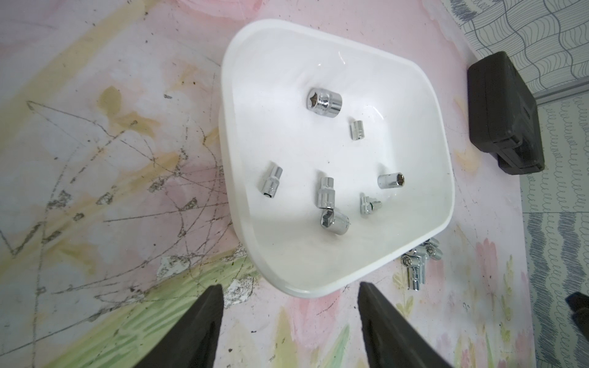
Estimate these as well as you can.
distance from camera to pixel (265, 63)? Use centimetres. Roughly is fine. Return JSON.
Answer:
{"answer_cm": 16}
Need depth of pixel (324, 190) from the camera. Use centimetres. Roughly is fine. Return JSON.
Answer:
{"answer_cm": 21}
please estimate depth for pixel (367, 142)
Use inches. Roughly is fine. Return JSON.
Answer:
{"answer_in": 10}
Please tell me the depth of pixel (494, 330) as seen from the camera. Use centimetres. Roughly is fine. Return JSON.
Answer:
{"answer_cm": 37}
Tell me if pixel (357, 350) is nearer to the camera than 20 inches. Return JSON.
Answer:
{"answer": true}
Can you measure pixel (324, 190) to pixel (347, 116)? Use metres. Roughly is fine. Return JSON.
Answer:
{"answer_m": 0.09}
